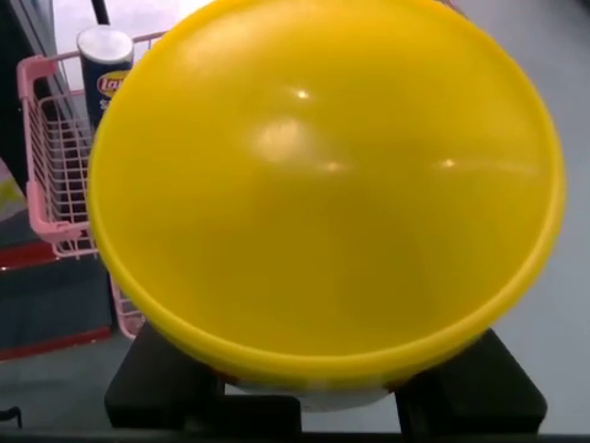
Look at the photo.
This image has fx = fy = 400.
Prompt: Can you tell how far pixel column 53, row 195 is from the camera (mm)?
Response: 560 mm

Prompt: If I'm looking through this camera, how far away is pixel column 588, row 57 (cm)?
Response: 215.7 cm

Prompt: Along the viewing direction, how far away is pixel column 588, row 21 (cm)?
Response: 226.6 cm

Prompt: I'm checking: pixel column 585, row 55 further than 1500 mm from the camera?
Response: yep

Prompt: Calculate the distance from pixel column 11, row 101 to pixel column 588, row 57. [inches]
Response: 100.2 in

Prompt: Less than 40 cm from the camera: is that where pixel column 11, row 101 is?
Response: nope

